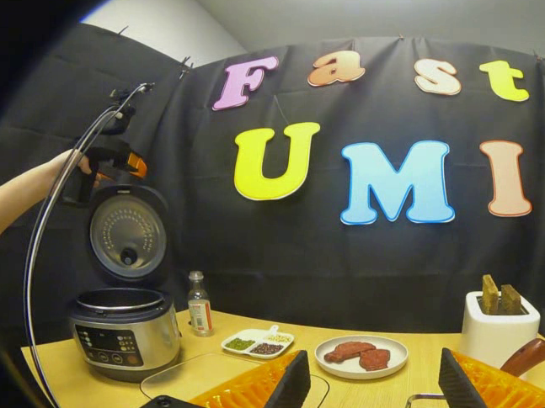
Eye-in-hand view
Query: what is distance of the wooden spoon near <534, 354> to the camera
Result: About 3.9 in
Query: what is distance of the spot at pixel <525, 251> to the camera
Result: About 20.6 in
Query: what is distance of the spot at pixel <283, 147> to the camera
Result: About 34.6 in
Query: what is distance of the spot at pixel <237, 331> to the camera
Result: About 26.5 in
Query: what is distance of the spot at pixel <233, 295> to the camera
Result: About 33.8 in
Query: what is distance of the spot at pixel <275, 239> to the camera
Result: About 32.6 in
